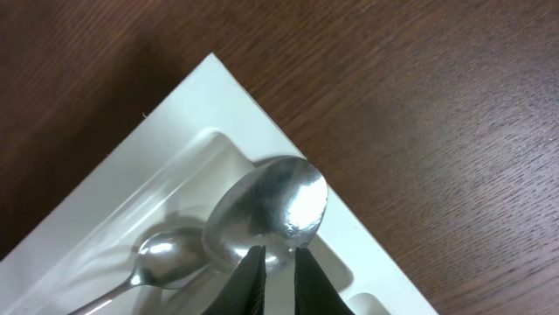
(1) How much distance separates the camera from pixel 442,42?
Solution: about 14.3cm
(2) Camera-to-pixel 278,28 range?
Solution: about 14.7cm
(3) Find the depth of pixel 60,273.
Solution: about 14.7cm
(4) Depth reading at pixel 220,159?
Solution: about 16.5cm
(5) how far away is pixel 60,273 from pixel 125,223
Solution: about 4.0cm
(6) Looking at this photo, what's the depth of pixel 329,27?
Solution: about 14.5cm
